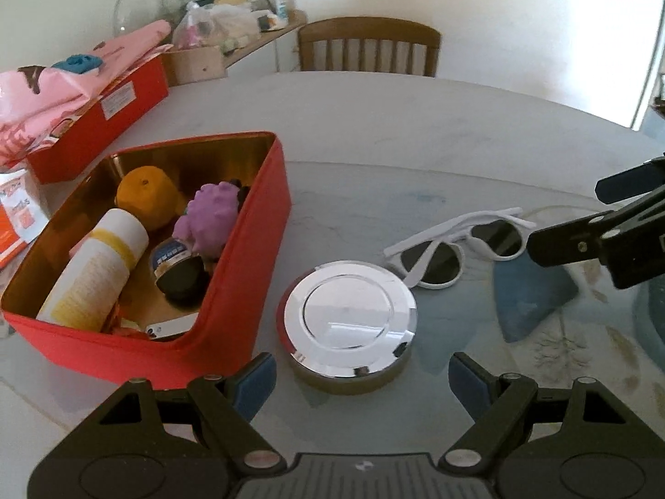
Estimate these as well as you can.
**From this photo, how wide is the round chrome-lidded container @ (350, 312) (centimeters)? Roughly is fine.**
7 centimeters wide.

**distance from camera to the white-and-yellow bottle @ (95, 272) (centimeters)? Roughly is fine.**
It's 17 centimeters away.

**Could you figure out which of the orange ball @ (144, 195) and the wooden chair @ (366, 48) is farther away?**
I'd go with the wooden chair.

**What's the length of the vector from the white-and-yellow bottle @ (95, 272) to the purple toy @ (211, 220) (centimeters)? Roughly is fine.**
About 9 centimeters.

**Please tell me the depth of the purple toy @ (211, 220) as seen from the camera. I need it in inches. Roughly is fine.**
8 inches, roughly.

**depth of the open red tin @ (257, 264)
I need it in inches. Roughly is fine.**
I'd estimate 8 inches.

